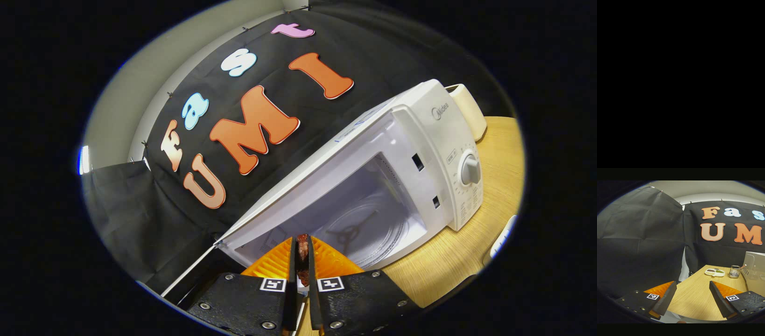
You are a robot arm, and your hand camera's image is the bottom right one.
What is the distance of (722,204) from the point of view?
775mm

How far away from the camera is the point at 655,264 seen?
28.25 inches

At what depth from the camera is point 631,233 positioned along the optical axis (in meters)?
0.50

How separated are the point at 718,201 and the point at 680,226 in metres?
0.78

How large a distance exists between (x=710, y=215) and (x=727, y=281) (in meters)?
0.95

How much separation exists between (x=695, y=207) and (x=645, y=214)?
2.749ft

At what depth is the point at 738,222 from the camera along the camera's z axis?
653 mm

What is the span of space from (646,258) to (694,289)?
49.4cm

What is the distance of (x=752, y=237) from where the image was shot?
22.27 inches

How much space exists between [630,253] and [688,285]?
50.0cm

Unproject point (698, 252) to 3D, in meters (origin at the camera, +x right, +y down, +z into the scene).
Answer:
(0.249, 0.013, 1.050)

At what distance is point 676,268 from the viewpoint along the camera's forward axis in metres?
1.01

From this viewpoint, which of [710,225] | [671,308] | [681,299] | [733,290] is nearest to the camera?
[733,290]

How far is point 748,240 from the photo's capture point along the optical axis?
1.975 ft

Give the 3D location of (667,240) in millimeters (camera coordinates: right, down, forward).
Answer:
(-158, -146, 819)

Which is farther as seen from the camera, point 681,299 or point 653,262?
point 653,262

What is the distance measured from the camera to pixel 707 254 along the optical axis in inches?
37.16

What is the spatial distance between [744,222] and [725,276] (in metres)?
0.78

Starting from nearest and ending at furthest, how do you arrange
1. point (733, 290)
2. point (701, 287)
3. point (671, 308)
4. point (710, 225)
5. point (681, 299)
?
1. point (733, 290)
2. point (671, 308)
3. point (681, 299)
4. point (701, 287)
5. point (710, 225)

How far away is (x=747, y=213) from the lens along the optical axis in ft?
1.84

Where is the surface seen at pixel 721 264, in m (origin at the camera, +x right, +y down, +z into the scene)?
(0.521, 0.178, 0.848)

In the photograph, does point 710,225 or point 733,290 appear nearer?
point 733,290

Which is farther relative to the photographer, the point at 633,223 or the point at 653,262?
the point at 653,262
